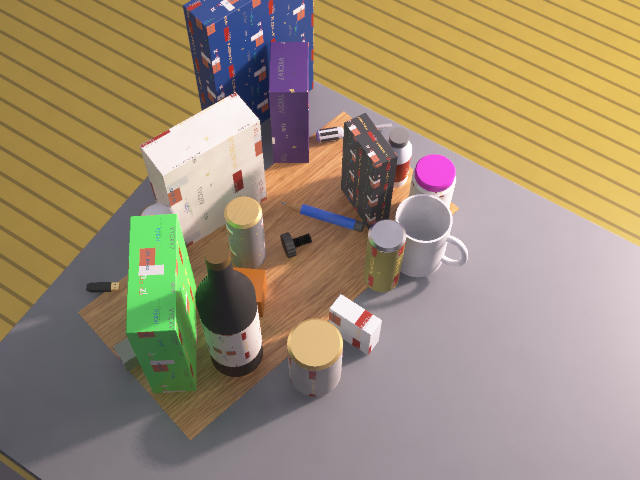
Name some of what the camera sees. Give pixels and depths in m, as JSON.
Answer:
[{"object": "bolt", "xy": [293, 243], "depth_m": 1.323}, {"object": "marker", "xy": [327, 216], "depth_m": 1.370}]

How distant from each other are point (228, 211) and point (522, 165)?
3.796 feet

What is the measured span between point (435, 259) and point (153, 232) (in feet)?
1.380

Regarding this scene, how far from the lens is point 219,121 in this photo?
1.222 meters

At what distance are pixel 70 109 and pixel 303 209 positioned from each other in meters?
1.126

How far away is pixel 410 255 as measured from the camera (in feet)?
4.215

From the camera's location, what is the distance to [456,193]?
1412 millimetres

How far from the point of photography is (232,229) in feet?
4.057

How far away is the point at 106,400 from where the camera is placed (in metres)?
1.241

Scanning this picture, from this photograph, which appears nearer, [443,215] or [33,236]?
[443,215]

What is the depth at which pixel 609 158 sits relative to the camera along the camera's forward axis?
7.239 ft

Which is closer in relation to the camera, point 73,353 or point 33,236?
point 73,353

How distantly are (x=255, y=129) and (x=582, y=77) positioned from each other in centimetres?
137.7

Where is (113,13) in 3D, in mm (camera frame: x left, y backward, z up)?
(569, -2437, 624)

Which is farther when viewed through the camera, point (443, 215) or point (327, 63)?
point (327, 63)

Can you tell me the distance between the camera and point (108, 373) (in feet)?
4.136

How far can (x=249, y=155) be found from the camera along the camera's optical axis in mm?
1274

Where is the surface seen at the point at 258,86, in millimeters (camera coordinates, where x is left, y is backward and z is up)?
(97, -1395, 242)
